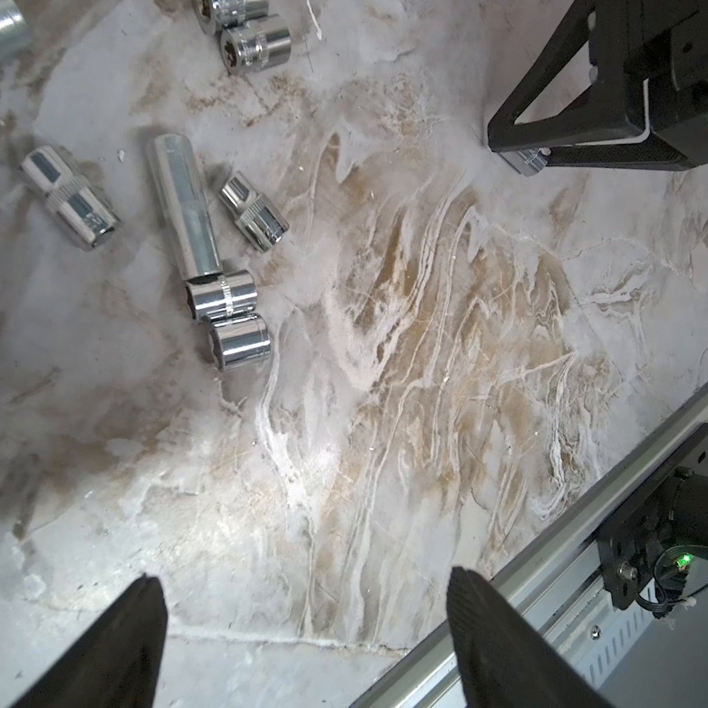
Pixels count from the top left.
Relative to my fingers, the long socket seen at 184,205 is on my left.
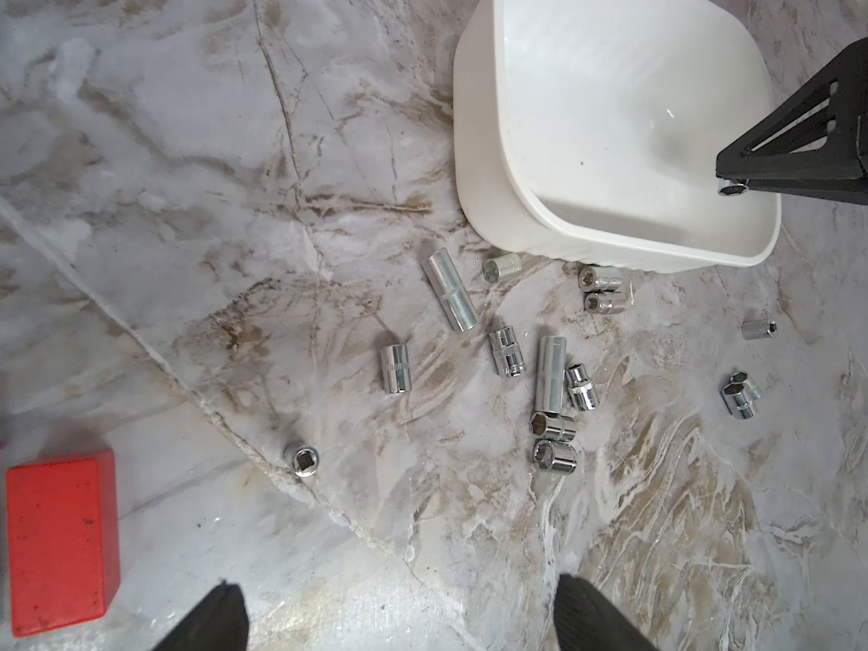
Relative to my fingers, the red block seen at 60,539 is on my left.
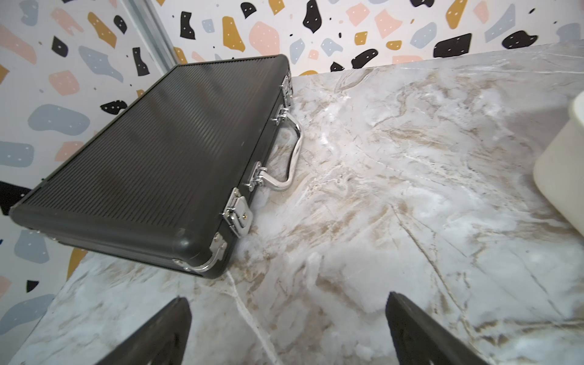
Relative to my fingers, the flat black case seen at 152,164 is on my left.
